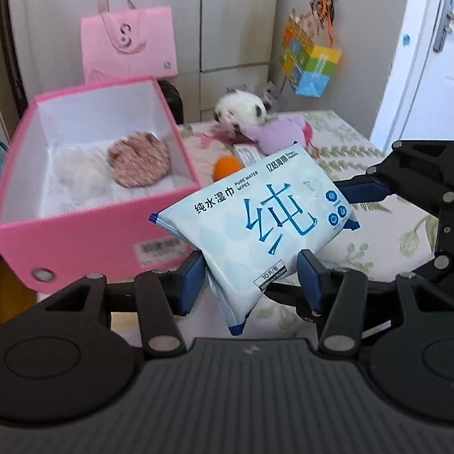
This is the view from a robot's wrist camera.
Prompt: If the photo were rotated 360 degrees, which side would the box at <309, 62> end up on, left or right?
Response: right

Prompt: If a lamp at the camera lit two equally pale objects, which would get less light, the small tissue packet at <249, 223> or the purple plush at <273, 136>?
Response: the purple plush

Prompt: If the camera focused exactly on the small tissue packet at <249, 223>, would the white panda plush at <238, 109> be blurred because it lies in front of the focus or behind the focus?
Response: behind the focus

